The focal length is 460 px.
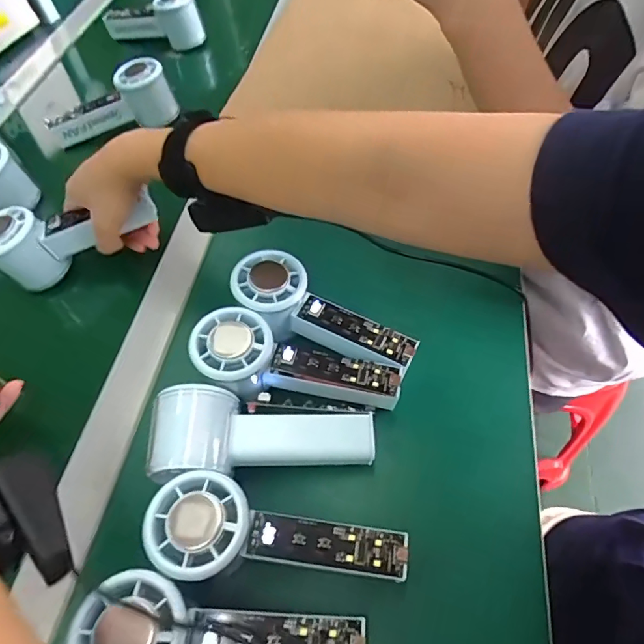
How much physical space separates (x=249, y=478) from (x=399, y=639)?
140 mm

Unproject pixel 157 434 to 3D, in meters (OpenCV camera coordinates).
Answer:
(-0.112, 0.077, 0.312)

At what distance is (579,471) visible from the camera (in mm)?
969

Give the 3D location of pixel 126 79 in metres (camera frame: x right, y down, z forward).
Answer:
(-0.223, -0.276, 0.530)

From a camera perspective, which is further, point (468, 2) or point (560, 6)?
point (560, 6)

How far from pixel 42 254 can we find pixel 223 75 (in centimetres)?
111.7

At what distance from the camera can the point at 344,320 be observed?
0.36 metres

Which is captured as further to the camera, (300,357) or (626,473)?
(626,473)

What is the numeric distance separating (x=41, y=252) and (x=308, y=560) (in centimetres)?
35.6

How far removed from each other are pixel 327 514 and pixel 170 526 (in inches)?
4.31

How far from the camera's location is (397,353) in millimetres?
342

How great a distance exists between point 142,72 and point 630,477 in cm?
112.0

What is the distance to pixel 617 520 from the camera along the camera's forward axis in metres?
0.43

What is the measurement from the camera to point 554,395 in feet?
1.82

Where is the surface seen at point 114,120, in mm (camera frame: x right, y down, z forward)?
(-252, -243, 563)

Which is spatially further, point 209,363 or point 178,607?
point 209,363

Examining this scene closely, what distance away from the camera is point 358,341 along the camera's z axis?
1.134 ft

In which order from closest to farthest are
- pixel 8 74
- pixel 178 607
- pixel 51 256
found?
pixel 178 607 < pixel 51 256 < pixel 8 74

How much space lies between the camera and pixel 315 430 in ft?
1.03

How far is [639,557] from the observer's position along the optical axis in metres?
0.36

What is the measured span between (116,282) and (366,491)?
0.33 meters

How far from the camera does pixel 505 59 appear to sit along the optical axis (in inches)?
12.33

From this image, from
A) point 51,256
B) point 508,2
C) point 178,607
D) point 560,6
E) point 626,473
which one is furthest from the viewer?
point 626,473
